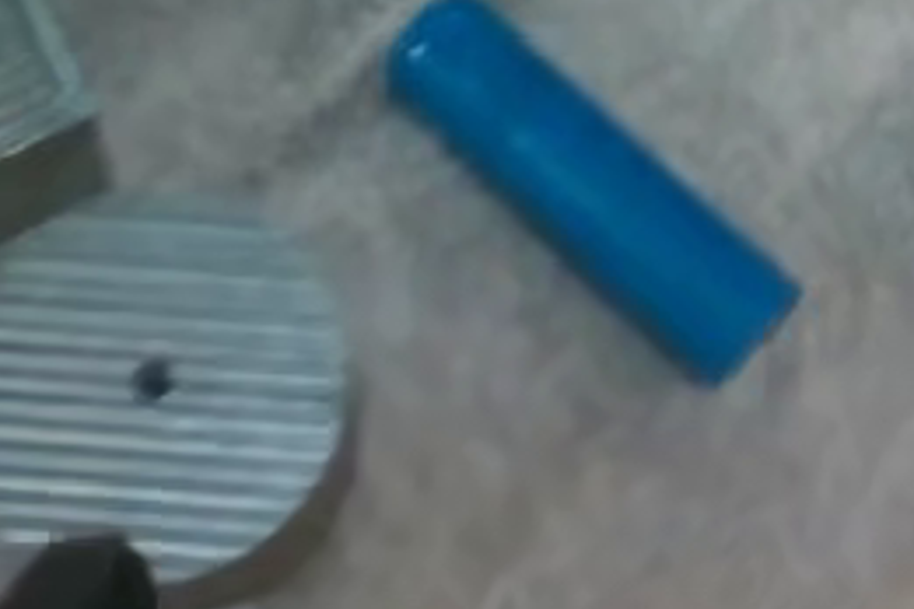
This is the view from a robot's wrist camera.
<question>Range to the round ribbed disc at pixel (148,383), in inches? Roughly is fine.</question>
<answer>About 10 inches.</answer>
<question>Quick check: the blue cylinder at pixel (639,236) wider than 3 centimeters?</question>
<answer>No.</answer>
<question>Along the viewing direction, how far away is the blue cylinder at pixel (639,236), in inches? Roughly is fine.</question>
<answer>About 11 inches.</answer>
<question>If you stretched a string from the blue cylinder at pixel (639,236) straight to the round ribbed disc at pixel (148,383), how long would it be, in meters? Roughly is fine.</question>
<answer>About 0.07 meters.</answer>
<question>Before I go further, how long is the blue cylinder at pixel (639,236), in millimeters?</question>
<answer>About 65 millimeters.</answer>
